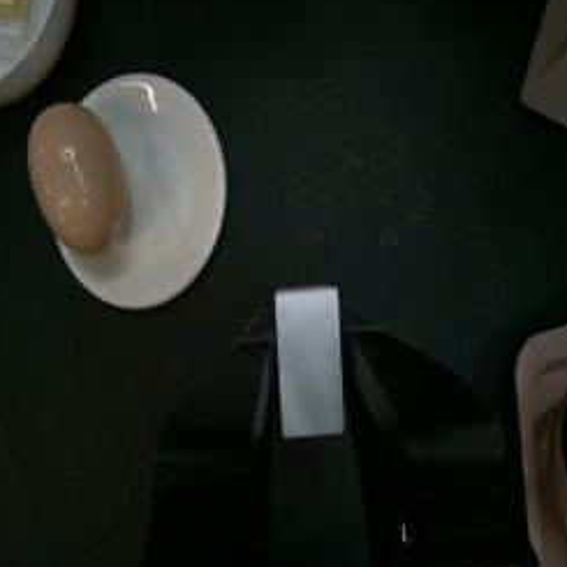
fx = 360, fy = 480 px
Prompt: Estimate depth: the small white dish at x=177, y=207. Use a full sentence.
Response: The depth at the small white dish at x=177, y=207 is 23.7 cm.

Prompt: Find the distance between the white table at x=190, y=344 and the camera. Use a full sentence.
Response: I can't see the white table here.

